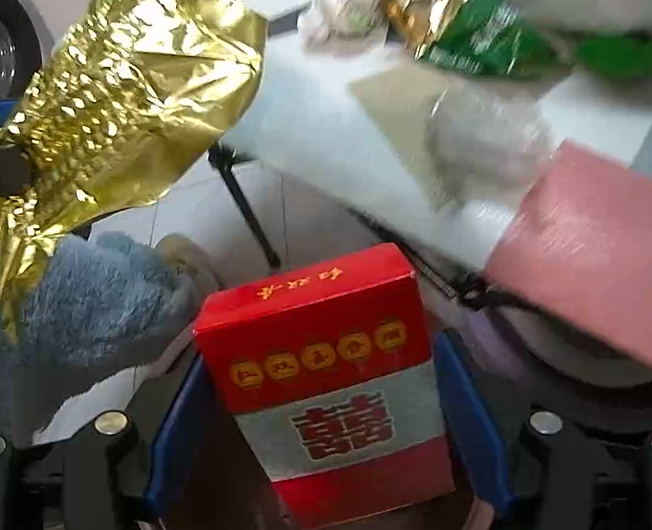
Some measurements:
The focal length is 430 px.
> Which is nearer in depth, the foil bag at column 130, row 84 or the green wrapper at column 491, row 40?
the foil bag
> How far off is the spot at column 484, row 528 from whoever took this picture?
8.2 inches
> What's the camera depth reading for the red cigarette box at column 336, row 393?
4.2 inches
